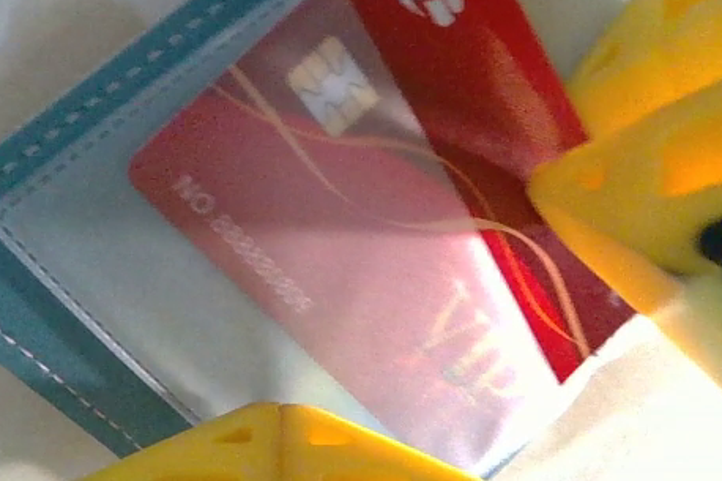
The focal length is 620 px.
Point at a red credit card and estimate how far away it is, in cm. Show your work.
Location: (346, 174)
Opposite edges: (282, 326), (555, 78)
Span in pixels = √((555 - 282)² + (326 - 78)²) = 369 px
Actual span ≈ 5.5 cm
Depth = focal length × actual span / span in pixels = 620 × 5.5 / 369 = 9.2 cm
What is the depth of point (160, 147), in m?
0.082
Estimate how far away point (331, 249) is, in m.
0.092
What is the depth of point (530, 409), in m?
0.116
